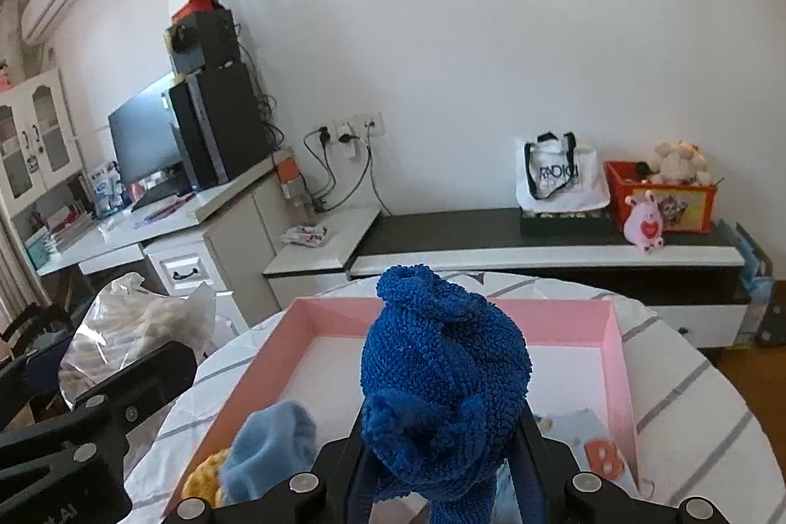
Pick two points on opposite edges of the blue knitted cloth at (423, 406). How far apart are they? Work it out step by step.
Actual size ≈ 4.0 cm
Edges: (362, 393), (514, 427)
Apparent size = sqrt((514 - 362)^2 + (427 - 393)^2) = 156 px
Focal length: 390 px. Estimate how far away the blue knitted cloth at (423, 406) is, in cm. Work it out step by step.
Depth = focal length * actual size / apparent size = 390 * 4.0 / 156 = 10.0 cm
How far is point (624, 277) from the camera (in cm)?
98.8
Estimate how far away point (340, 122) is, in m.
1.155
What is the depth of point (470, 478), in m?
0.096
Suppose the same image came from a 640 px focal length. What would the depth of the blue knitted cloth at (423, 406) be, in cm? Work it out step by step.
Depth = focal length * actual size / apparent size = 640 * 4.0 / 156 = 16.4 cm
